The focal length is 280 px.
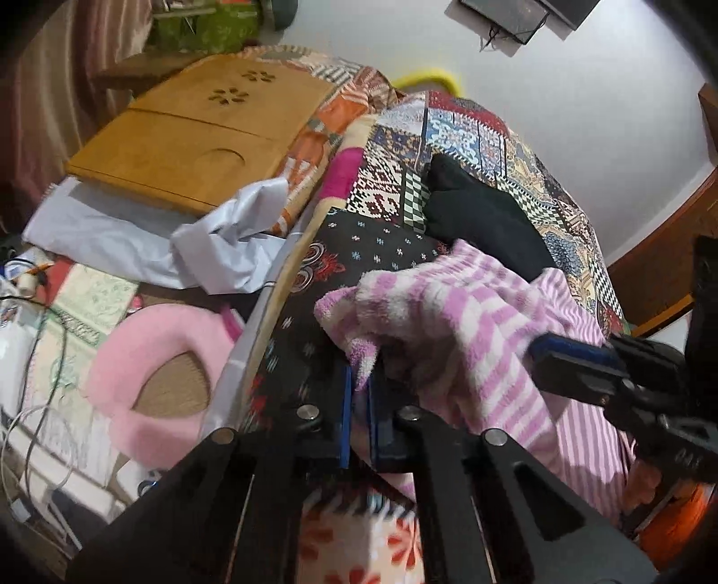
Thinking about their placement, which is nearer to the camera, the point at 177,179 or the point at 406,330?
the point at 406,330

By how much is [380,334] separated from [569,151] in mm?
1964

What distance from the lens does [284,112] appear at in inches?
15.60

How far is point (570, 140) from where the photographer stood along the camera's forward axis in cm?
115.7

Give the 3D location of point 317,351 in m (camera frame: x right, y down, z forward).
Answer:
(-0.022, 0.032, 0.143)

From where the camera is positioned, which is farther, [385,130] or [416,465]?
[385,130]

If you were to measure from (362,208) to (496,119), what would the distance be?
662 millimetres

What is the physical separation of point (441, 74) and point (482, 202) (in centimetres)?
132.6

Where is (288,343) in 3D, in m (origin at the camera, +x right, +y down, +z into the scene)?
(-0.040, 0.030, 0.148)

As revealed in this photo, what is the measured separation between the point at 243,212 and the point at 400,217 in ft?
0.59

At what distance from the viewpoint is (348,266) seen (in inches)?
7.15

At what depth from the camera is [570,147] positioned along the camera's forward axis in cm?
119.7

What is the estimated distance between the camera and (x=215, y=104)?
0.34 m

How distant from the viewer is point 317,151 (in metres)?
0.45

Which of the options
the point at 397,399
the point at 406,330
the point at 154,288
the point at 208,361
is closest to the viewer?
the point at 397,399

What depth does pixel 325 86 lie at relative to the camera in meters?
0.51

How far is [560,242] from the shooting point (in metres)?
0.42

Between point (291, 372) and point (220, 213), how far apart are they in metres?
0.17

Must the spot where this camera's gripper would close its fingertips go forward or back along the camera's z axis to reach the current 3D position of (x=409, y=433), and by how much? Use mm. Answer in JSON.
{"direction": "back", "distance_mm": 57}

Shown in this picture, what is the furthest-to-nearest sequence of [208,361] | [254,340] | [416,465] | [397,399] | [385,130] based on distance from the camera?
[385,130] → [208,361] → [254,340] → [397,399] → [416,465]

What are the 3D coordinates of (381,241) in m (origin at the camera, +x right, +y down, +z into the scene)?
(0.017, -0.038, 0.212)

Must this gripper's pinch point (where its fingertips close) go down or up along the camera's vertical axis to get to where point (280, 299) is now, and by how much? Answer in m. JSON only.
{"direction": "up", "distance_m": 0.028}

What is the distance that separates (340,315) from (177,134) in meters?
0.39

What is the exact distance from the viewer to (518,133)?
1.26 metres

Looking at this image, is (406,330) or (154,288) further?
(154,288)

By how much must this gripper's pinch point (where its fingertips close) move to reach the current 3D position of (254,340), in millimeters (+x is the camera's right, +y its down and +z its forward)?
(-88, 7, 87)

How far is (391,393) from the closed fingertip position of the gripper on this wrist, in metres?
0.04
